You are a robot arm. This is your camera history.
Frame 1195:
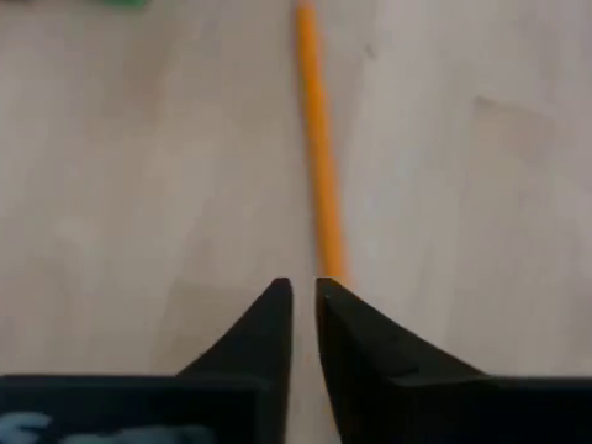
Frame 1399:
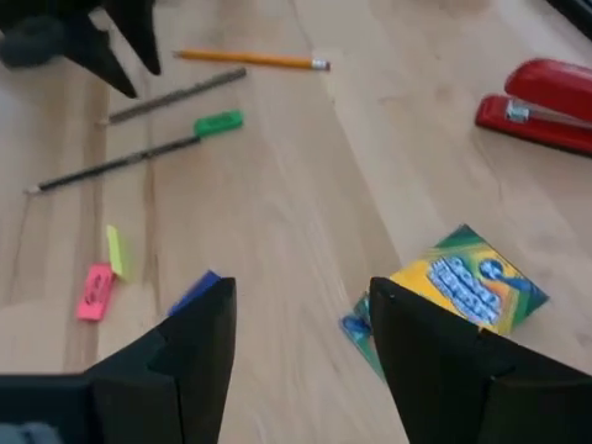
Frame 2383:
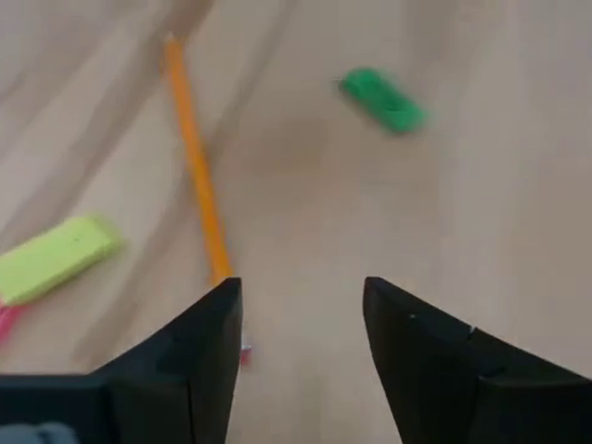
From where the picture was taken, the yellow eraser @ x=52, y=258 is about 6.0 inches away.
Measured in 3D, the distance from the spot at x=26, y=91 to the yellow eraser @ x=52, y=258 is 4.4 inches.
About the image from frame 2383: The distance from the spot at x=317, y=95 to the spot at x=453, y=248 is 4.3 inches.
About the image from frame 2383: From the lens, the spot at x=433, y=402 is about 2.9 inches away.
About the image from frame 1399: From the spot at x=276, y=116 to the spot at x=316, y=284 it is 7.4 inches.
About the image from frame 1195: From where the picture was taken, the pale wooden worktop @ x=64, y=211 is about 5.3 inches away.
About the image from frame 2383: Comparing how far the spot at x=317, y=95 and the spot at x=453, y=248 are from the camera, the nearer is the spot at x=453, y=248.
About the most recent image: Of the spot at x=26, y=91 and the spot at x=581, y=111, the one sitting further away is the spot at x=581, y=111.
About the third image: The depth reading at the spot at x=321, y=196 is 7.6 inches.
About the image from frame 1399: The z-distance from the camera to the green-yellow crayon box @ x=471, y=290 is 11.0 inches.
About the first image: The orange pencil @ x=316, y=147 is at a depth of 6.2 inches.
